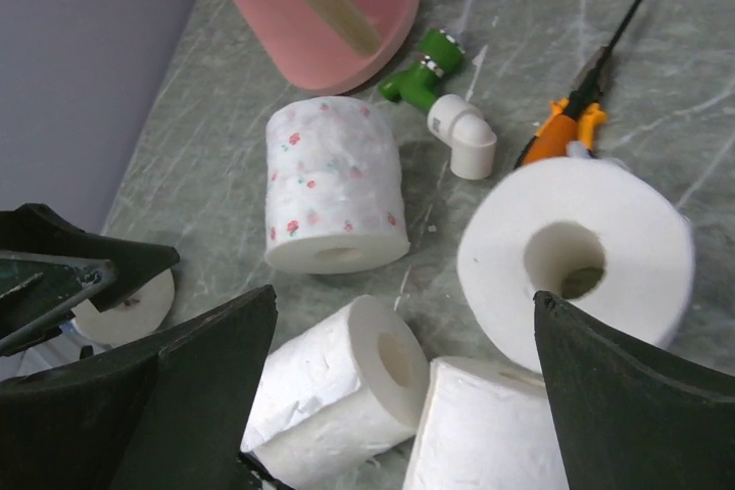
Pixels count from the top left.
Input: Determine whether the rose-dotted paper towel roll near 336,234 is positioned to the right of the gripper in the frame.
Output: no
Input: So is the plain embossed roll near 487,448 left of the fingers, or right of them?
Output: right
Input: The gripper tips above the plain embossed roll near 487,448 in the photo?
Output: yes
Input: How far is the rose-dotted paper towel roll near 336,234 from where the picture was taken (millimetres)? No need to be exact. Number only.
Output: 309
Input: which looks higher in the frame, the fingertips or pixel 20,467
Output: the fingertips
